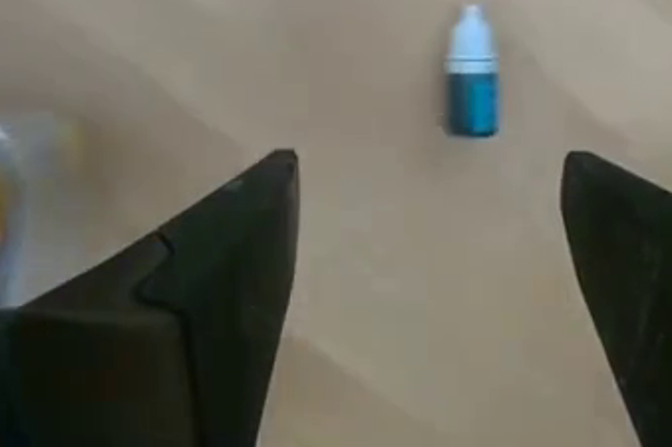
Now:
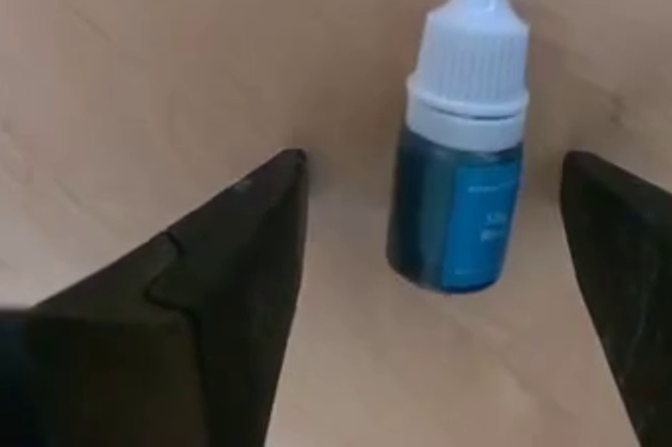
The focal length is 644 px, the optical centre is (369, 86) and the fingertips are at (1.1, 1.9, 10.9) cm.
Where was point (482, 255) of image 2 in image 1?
[488, 118]
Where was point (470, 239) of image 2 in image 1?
[482, 111]
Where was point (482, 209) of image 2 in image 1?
[484, 97]
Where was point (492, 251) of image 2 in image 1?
[492, 117]
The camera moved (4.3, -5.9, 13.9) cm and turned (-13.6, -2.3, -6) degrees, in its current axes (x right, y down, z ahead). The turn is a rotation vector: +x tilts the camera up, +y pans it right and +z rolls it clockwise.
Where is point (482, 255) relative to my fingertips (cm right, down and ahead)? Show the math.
Match in image 1: (488, 118)
Lens distortion: small
Corrected for the turn = (488, 118) rotated by (13.6, 2.3, 6) degrees = (521, -22)
Shift in y = -22 − 255 = -277 px
Pixels from centre = -22 − 86 = -108 px
Depth = (focal length × move down − pixels from centre × move ahead) ÷ shift = (644 × (-5.9) − (-108) × 13.9) ÷ (-277) = (-3799.6 − (-1501.2)) ÷ (-277) = -2298.4 ÷ (-277) = 8.3 cm
Right of the camera = (x − centre x) × depth ÷ focal length = (482 − 369) × 8.3 ÷ 644 = 1.5 cm
Down from the camera = (y − centre y) × depth ÷ focal length = (255 − 86) × 8.3 ÷ 644 = 2.2 cm
From the fingertips = (right, down, depth) − fingertips = (1.5, 2.2, 8.3) − (1.1, 1.9, 10.9) = (0.4, 0.3, -2.6) cm
Between the fingers? maybe
